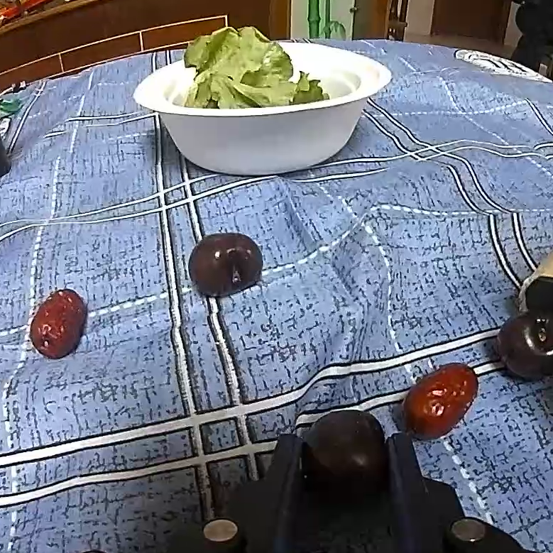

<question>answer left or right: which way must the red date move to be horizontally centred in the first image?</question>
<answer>right</answer>
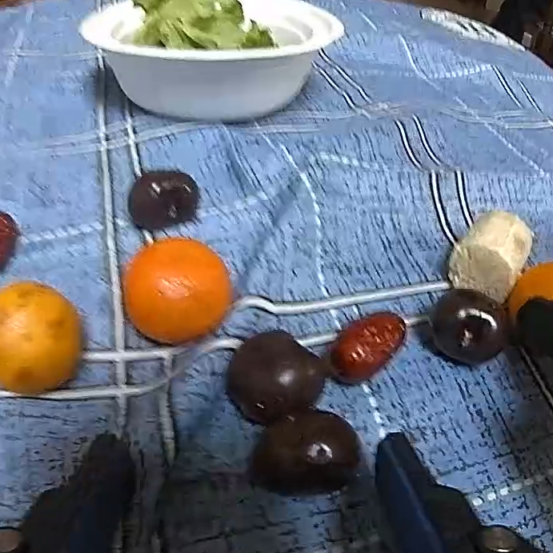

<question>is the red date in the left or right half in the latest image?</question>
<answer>right</answer>
